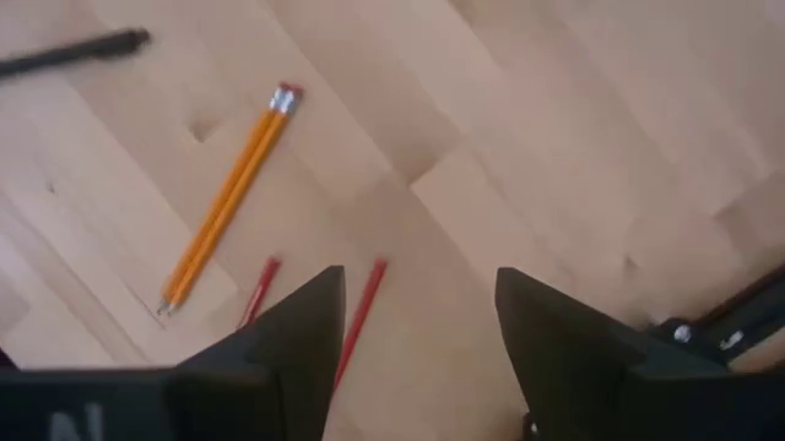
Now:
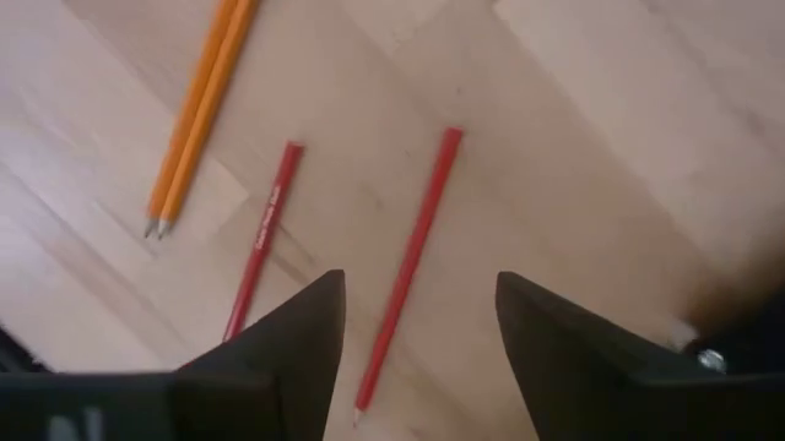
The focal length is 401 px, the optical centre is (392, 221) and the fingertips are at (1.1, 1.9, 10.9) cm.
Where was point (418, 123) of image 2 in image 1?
[359, 253]
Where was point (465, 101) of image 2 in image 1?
[389, 242]
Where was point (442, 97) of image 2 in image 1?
[374, 238]
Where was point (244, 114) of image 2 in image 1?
[242, 236]
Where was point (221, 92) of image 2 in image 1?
[228, 219]
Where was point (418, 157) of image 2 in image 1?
[358, 274]
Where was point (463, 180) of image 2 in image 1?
[386, 293]
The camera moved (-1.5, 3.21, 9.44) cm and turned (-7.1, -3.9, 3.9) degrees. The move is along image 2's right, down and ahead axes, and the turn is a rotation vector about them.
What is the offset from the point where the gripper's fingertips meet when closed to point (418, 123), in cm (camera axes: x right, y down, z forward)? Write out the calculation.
In image 1: (359, 253)
Lens distortion: small
Without the rotation = (359, 253) rotated by (7.1, 3.9, -3.9) degrees = (387, 204)
Disparity in y = 204 − 123 = 81 px
Pixels from centre = 204 − 221 = -17 px
Depth = (focal length × move down − pixels from centre × move ahead) / disparity = (401 × 3.21 − (-17) × 9.44) / 81 = (1287.21 − (-160.48)) / 81 = 1447.69 / 81 = 17.9 cm
Right of the camera = (x − centre x) × depth / focal length = (418 − 392) × 17.9 / 401 = 1.2 cm
Down from the camera = (y − centre y) × depth / focal length = (123 − 221) × 17.9 / 401 = -4.4 cm
From the fingertips = (right, down, depth) − fingertips = (1.2, -4.4, 17.9) − (1.1, 1.9, 10.9) = (0.1, -6.3, 7.0) cm
Would closing now pinch that exact spot? no
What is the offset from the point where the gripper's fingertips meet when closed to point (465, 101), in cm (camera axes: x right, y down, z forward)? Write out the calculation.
In image 1: (389, 242)
Lens distortion: small
Without the rotation = (389, 242) rotated by (7.1, 3.9, -3.9) degrees = (416, 191)
Disparity in y = 191 − 101 = 90 px
Pixels from centre = 191 − 221 = -30 px
Depth = (focal length × move down − pixels from centre × move ahead) / disparity = (401 × 3.21 − (-30) × 9.44) / 90 = (1287.21 − (-283.2)) / 90 = 1570.41 / 90 = 17.4 cm
Right of the camera = (x − centre x) × depth / focal length = (465 − 392) × 17.4 / 401 = 3.2 cm
Down from the camera = (y − centre y) × depth / focal length = (101 − 221) × 17.4 / 401 = -5.2 cm
From the fingertips = (right, down, depth) − fingertips = (3.2, -5.2, 17.4) − (1.1, 1.9, 10.9) = (2.1, -7.1, 6.5) cm
Would closing now pinch that exact spot? no
